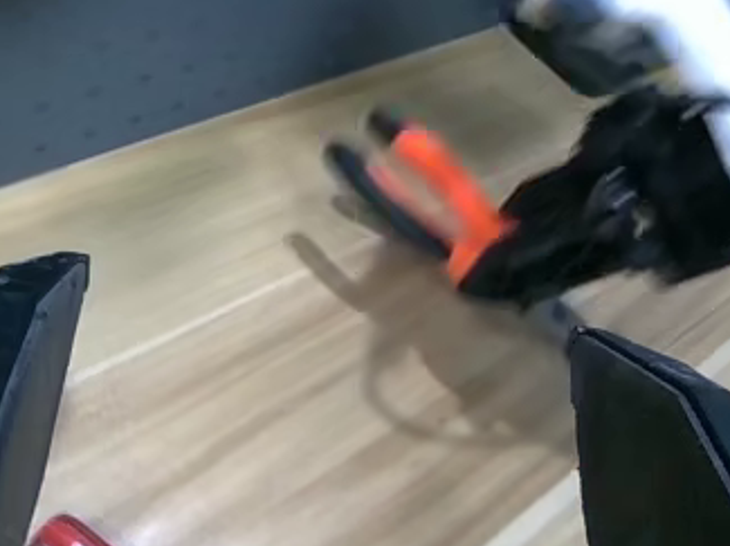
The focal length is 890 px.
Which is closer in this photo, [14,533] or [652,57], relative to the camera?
[14,533]

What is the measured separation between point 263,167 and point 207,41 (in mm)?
73

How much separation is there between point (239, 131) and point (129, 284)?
0.379 ft

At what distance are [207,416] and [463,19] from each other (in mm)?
320

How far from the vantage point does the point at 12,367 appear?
89mm

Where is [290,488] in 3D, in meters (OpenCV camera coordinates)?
(-0.029, 0.081, 0.331)

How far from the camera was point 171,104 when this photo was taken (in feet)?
1.332

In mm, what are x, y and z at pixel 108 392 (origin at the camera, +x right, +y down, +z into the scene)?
(-101, 47, 340)

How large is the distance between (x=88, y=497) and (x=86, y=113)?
0.527 ft

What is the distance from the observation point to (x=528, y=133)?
50.8cm

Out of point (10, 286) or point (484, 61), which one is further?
point (484, 61)

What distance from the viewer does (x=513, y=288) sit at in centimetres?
36.3

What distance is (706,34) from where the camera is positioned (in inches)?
10.80

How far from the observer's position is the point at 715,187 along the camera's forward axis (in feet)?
0.978

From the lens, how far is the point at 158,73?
0.385m

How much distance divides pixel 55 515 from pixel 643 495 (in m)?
0.239

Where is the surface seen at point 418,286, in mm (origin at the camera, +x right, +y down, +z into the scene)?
(23, 6, 414)

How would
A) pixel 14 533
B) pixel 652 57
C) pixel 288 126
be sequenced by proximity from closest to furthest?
pixel 14 533 → pixel 652 57 → pixel 288 126

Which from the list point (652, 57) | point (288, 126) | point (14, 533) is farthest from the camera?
point (288, 126)

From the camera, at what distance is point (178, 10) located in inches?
14.48

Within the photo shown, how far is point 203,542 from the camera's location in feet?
1.014

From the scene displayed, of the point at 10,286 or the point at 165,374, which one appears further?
the point at 165,374

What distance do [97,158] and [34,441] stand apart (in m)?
0.329
